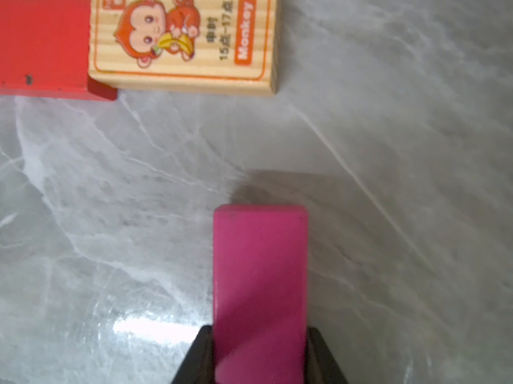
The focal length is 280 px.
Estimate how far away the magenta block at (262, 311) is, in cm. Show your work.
Physical size ~ 2.8 cm
Endpoints: (214, 311), (306, 311)
Apparent size = 306 - 214 = 92 px
Depth = focal length * physical size / apparent size = 280 * 2.8 / 92 = 8.5 cm
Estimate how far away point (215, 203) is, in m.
0.101
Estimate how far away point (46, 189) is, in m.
0.113
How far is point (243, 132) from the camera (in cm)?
9.8
